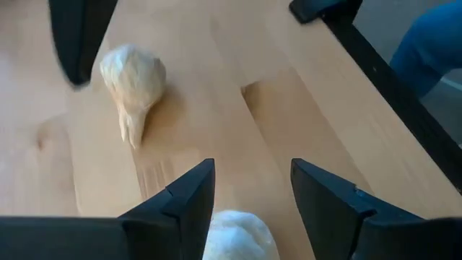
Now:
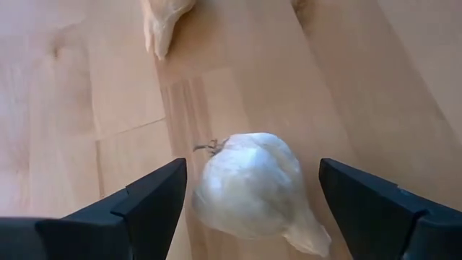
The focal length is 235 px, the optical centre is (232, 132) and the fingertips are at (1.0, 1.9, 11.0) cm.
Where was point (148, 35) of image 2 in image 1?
[123, 128]
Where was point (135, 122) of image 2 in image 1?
[114, 205]
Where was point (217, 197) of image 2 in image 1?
out of view
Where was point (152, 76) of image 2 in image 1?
[129, 162]
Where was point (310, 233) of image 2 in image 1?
out of view
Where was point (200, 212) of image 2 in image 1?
out of view
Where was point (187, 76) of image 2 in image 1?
[159, 159]
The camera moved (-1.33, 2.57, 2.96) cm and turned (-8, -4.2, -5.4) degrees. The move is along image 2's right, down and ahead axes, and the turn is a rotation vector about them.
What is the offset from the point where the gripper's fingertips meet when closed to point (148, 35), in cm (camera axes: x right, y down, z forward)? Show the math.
In image 1: (123, 128)
Lens distortion: small
With the camera's turn undone = (123, 128) rotated by (8, 4.2, 5.4) degrees = (144, 86)
Parallax in y = 86 - 35 = 51 px
Pixels from centre = 86 - 132 = -46 px
Depth = (focal length * move down - pixels from centre * move ahead) / parallax = (235 * 2.57 - (-46) * 2.96) / 51 = (603.95 - (-136.16)) / 51 = 740.11 / 51 = 14.5 cm
Right of the camera ≈ -5.3 cm
Down from the camera ≈ -6.1 cm
From the fingertips = (right, down, depth) - fingertips = (-5.3, -6.1, 14.5) - (1.0, 1.9, 11.0) = (-6.3, -8.0, 3.5) cm
Between the fingers? no
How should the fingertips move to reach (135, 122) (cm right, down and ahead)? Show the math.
In image 1: (114, 205)
Lens distortion: small
With the camera's turn undone = (114, 205) rotated by (8, 4.2, 5.4) degrees = (133, 159)
Parallax in y = 159 - 122 = 37 px
Pixels from centre = 159 - 132 = 27 px
Depth = (focal length * move down - pixels from centre * move ahead) / parallax = (235 * 2.57 - 27 * 2.96) / 37 = (603.95 - 79.92) / 37 = 524.03 / 37 = 14.2 cm
Right of the camera = (x - centre x) * depth / focal length = (135 - 232) * 14.2 / 235 = -5.9 cm
Down from the camera = (y - centre y) * depth / focal length = (122 - 132) * 14.2 / 235 = -0.6 cm
From the fingertips = (right, down, depth) - fingertips = (-5.9, -0.6, 14.2) - (1.0, 1.9, 11.0) = (-6.9, -2.5, 3.2) cm
Between the fingers? no
